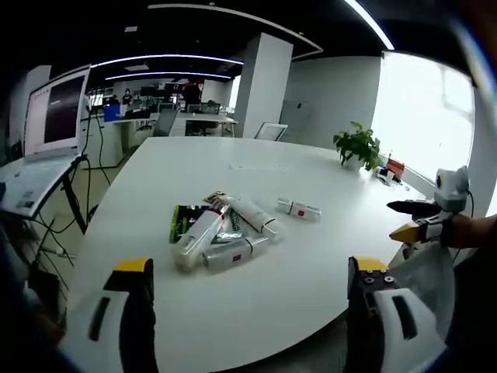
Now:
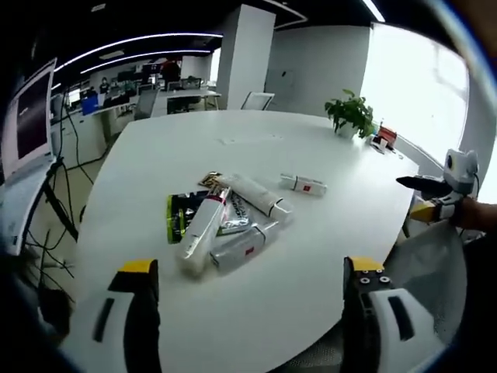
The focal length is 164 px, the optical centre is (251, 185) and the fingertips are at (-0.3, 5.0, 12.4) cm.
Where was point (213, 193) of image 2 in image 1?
[215, 207]
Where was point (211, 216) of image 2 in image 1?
[210, 225]
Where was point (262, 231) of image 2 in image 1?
[252, 244]
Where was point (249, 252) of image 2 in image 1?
[237, 258]
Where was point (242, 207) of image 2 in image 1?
[239, 223]
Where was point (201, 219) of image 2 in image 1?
[200, 226]
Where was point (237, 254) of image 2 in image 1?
[225, 258]
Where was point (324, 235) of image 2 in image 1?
[310, 254]
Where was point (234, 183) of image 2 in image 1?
[235, 202]
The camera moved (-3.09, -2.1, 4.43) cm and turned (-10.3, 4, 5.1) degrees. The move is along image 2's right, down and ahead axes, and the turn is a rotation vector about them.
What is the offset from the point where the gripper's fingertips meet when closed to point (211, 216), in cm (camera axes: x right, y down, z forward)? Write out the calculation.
Match in image 1: (210, 225)
Lens distortion: too large to triangulate
Estimated depth ~ 24.6 cm
Right of the camera ~ -6.2 cm
Down from the camera ~ 4.7 cm
From the fingertips = (right, down, depth) - fingertips = (-6.2, 4.7, 24.6) - (-0.3, 5.0, 12.4) = (-5.9, -0.3, 12.2) cm
Between the fingers? no
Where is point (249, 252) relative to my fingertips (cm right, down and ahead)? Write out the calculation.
Match in image 1: (237, 258)
Lens distortion: too large to triangulate
Estimated depth ~ 23.3 cm
Right of the camera ~ -0.3 cm
Down from the camera ~ 10.0 cm
From the fingertips = (right, down, depth) - fingertips = (-0.3, 10.0, 23.3) - (-0.3, 5.0, 12.4) = (0.0, 5.0, 10.9) cm
Between the fingers? no
